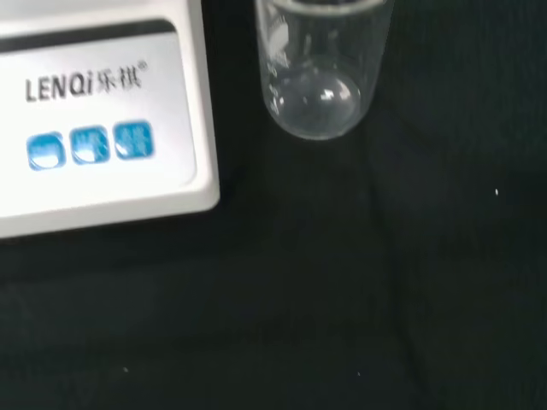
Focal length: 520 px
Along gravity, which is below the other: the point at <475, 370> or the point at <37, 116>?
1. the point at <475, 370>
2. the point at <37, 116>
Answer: 1
